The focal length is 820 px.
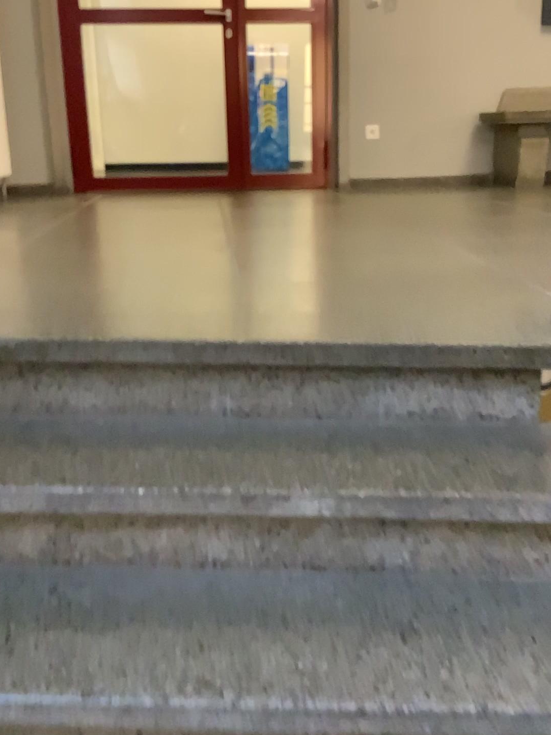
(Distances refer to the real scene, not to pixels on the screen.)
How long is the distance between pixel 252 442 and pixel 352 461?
20 centimetres

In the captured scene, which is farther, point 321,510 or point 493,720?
point 321,510

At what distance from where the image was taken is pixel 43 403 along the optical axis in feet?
5.57

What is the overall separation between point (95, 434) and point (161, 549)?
273 mm

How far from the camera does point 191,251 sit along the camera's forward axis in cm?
265

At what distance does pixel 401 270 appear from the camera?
2238 mm

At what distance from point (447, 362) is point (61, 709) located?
874 millimetres

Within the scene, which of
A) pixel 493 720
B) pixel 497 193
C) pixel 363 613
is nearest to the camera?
pixel 493 720

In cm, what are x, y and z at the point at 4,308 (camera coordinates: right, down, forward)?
(-60, -13, 184)

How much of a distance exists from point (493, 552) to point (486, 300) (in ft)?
2.11

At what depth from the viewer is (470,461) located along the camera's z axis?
4.76 ft

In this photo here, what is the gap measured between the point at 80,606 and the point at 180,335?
0.53 meters

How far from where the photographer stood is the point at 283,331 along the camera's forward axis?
1.62 metres

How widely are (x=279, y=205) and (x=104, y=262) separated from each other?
1.88 m

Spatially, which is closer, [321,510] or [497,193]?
[321,510]

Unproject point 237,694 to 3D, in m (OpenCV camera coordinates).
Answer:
(-0.05, 0.44, 1.11)

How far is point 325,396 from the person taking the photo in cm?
165

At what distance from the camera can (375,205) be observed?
4087mm

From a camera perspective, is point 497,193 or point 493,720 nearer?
point 493,720

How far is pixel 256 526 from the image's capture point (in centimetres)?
142

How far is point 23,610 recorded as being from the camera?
131cm

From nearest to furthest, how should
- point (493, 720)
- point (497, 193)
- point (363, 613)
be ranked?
point (493, 720), point (363, 613), point (497, 193)

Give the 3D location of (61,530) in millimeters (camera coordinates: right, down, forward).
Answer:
(-371, 282, 1453)
